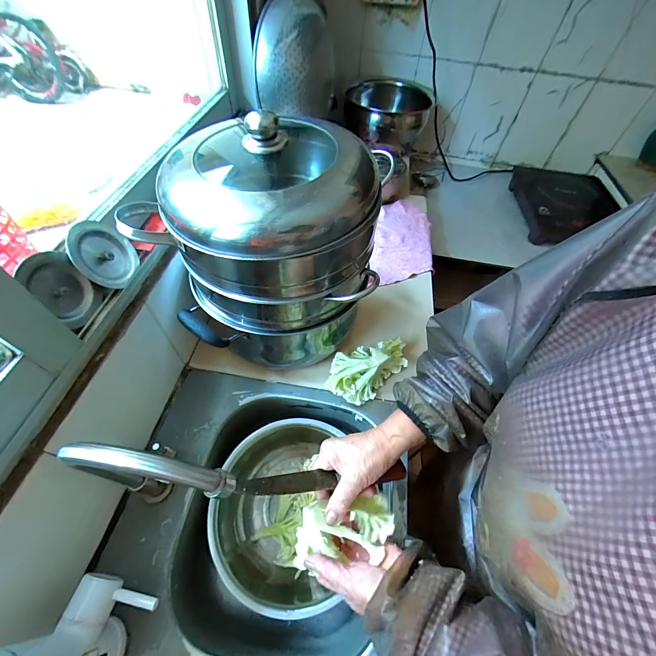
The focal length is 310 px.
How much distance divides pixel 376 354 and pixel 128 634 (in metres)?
0.472

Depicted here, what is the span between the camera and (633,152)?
1023 millimetres

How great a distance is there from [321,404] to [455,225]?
796mm

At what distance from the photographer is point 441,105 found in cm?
101.6

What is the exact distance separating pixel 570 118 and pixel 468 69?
388mm

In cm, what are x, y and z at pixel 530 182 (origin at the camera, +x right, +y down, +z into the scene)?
(72.2, -51.7, 108.6)

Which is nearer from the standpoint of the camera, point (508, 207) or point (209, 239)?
point (209, 239)

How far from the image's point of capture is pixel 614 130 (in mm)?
1007

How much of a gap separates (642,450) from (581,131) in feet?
4.271

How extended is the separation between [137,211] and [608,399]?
49.7 centimetres

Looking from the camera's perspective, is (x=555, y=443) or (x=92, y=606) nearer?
(x=555, y=443)

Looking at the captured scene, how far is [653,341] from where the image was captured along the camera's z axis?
193mm

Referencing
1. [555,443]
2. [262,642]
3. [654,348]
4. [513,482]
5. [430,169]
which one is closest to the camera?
[654,348]

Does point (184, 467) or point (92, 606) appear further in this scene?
point (92, 606)

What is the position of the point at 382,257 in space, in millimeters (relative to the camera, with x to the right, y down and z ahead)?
(133, -171, 744)

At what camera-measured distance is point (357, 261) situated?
0.425 metres

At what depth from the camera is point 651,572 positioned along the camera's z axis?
0.541 feet

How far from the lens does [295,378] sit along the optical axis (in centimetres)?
55.7

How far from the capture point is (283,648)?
0.423 metres

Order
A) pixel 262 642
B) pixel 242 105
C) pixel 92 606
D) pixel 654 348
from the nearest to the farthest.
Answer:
pixel 654 348 → pixel 92 606 → pixel 262 642 → pixel 242 105

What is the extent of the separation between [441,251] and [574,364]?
2.443ft

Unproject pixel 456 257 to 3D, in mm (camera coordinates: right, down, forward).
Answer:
(388, -214, 922)

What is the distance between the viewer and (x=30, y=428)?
29.9cm
